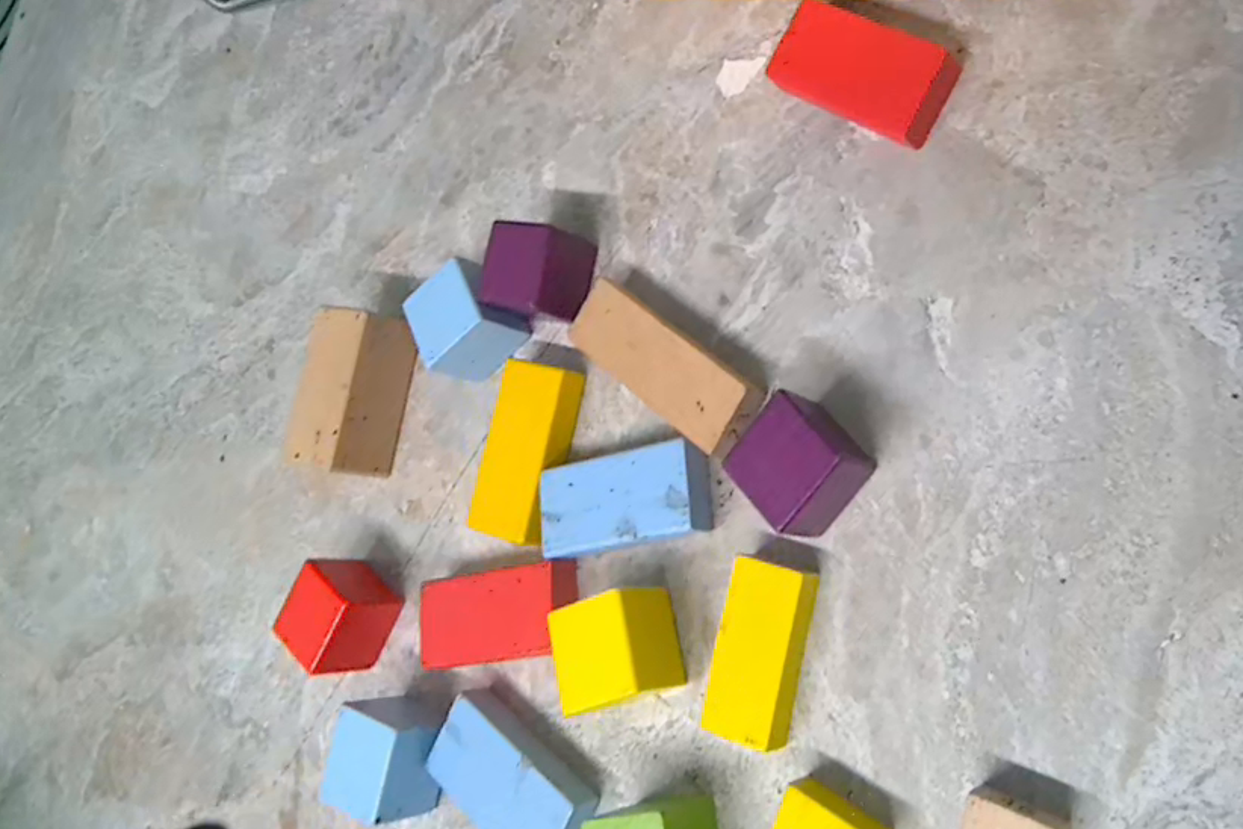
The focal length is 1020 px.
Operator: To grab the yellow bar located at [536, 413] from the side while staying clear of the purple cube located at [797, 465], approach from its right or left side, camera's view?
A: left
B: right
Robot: A
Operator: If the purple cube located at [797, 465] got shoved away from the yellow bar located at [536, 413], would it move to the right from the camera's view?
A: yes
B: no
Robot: A
